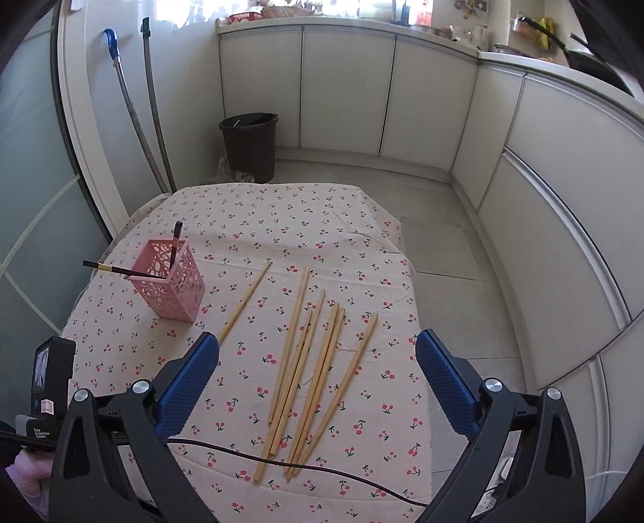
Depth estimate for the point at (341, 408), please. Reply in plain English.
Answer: Somewhere near 254 mm.
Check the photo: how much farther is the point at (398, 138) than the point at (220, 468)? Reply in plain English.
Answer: I'd say 849 mm.
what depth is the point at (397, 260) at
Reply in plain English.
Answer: Depth: 422 mm.
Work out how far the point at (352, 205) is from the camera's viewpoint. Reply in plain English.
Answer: 510 mm, roughly.
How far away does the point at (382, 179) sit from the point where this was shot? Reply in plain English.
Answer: 1150 mm from the camera.
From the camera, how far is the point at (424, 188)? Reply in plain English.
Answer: Depth: 1135 mm.
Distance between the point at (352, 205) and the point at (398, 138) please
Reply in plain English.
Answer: I get 789 mm.
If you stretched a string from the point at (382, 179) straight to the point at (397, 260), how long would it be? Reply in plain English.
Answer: It's about 861 mm.
